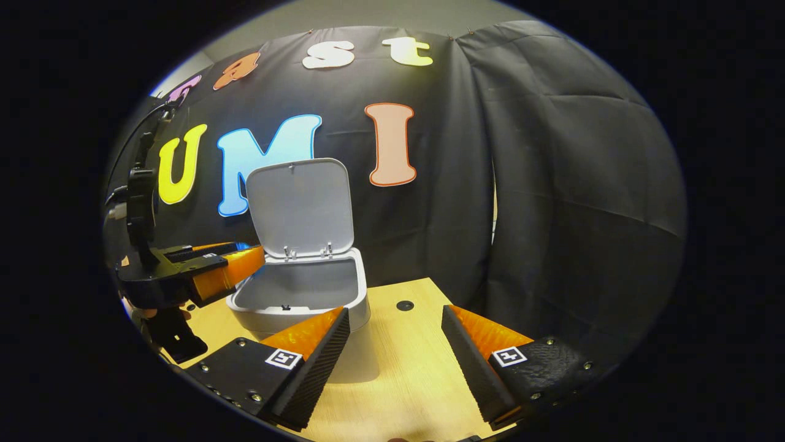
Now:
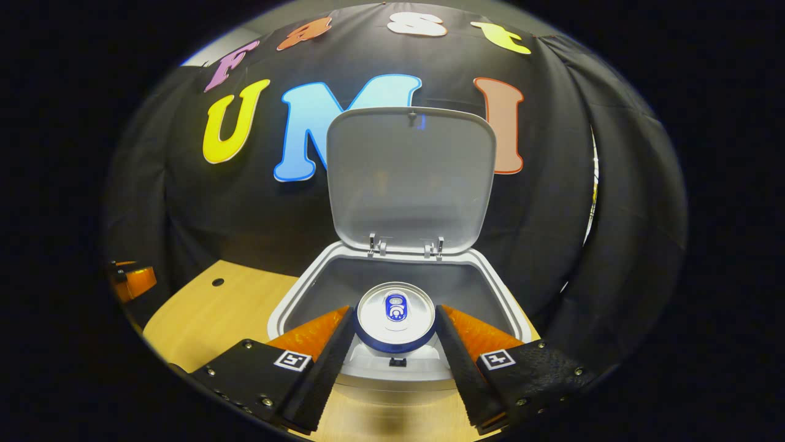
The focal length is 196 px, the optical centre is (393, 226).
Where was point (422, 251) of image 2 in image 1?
[319, 253]
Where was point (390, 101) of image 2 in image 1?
[296, 143]
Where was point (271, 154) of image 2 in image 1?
[214, 194]
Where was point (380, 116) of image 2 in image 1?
[274, 171]
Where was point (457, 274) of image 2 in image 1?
[347, 266]
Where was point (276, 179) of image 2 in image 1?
[220, 215]
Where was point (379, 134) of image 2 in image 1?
[275, 183]
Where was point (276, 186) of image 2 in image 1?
[221, 220]
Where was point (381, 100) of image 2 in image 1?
[289, 143]
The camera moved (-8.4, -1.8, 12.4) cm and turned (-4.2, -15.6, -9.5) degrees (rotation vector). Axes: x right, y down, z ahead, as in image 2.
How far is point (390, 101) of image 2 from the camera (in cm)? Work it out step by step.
Match in image 1: (296, 143)
Lens distortion: too large to triangulate
Depth by eye ≈ 34.7 cm
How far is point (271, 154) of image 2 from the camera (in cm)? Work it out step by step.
Match in image 1: (214, 194)
Lens distortion: too large to triangulate
Depth by eye ≈ 39.8 cm
